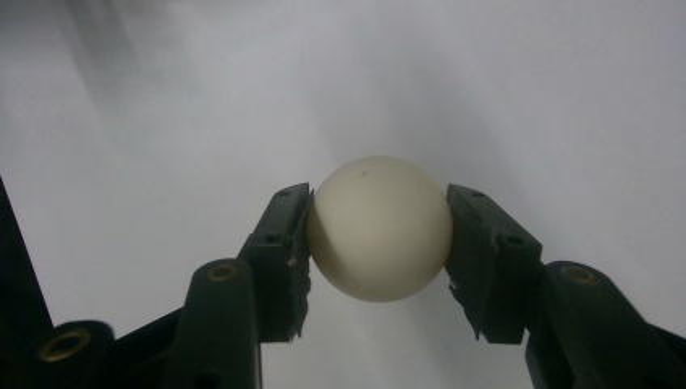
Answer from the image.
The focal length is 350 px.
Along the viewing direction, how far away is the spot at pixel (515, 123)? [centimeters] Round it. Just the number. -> 23
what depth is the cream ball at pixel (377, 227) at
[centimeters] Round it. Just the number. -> 7
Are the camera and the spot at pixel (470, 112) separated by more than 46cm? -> no
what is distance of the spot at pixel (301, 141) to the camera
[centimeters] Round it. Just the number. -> 23
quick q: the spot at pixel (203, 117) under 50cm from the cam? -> yes
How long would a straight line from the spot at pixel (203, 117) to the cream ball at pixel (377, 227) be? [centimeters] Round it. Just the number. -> 20
